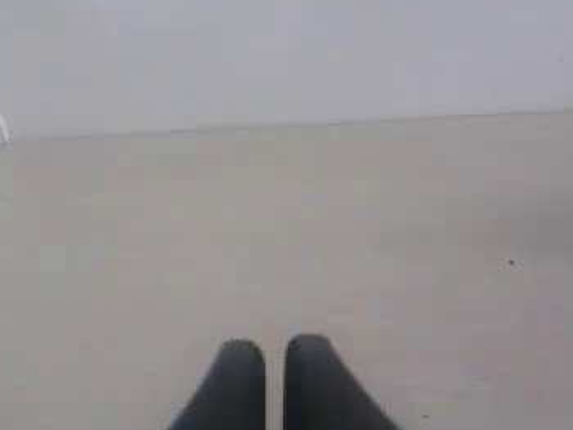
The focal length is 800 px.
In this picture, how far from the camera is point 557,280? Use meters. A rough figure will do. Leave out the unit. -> 0.47
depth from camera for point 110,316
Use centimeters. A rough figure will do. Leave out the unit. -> 49
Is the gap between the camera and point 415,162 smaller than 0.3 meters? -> No
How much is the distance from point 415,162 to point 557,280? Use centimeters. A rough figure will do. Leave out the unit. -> 19
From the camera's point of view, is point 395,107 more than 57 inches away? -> No
